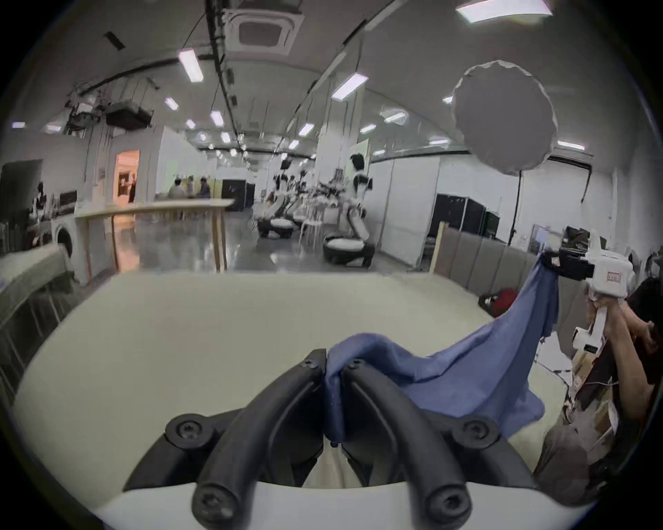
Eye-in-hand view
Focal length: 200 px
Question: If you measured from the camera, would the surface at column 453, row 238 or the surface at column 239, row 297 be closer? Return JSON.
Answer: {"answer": "surface at column 239, row 297"}

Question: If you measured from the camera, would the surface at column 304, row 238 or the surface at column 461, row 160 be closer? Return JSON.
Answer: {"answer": "surface at column 304, row 238"}

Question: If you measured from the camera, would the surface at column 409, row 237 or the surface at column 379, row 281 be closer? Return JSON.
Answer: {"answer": "surface at column 379, row 281"}

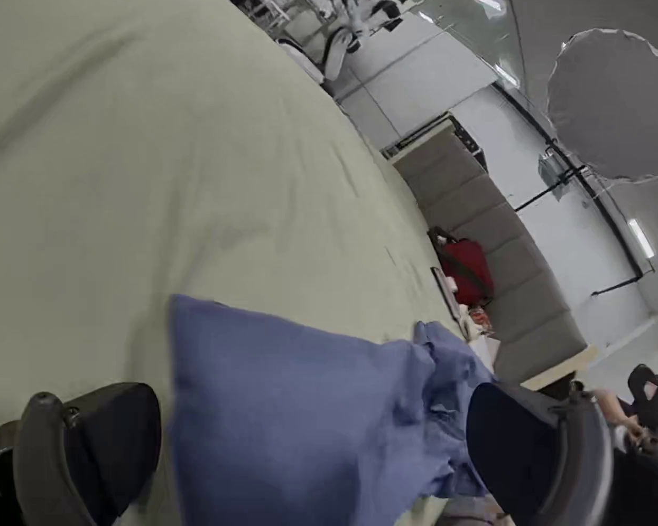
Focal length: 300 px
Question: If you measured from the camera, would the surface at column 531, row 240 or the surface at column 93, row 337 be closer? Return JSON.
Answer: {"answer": "surface at column 93, row 337"}

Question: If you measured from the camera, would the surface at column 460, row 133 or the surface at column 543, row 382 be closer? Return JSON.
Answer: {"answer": "surface at column 543, row 382"}

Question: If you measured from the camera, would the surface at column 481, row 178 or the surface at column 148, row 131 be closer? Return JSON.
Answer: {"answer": "surface at column 148, row 131"}

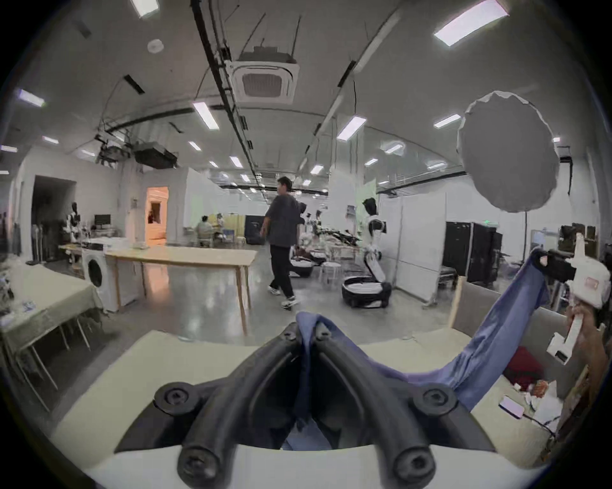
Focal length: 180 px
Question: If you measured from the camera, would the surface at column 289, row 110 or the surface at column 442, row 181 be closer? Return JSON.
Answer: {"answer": "surface at column 289, row 110"}

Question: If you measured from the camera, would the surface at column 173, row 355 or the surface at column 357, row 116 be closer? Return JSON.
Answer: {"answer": "surface at column 173, row 355"}

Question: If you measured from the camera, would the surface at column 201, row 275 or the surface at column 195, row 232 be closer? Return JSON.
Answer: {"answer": "surface at column 201, row 275"}

